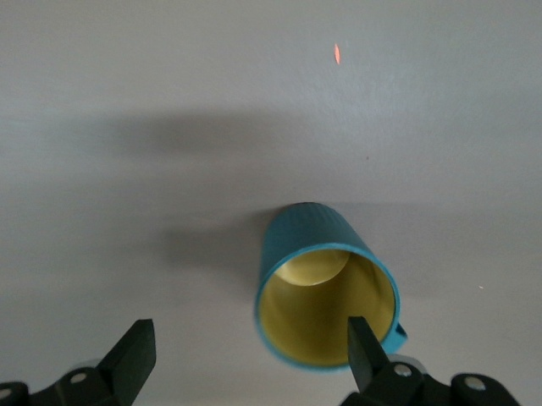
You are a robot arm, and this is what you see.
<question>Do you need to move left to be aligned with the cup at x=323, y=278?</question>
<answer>no</answer>
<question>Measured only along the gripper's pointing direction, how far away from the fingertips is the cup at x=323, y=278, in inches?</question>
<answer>Around 5in to go.</answer>
